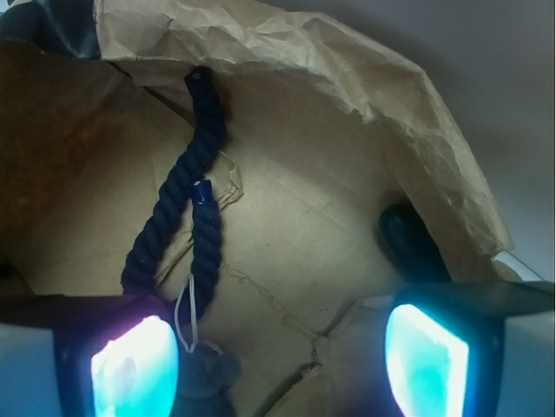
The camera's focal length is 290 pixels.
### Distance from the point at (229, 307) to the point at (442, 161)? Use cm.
Around 14.5 cm.

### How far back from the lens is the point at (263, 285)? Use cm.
Around 18.0 cm.

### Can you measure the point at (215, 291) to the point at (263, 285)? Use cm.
Around 3.1 cm.

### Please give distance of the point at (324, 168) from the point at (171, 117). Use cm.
Around 10.5 cm.

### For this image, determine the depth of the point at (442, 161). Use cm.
Around 8.2 cm.

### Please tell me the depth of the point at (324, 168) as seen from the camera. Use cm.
Around 17.6 cm.

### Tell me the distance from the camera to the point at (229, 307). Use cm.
Around 18.1 cm.

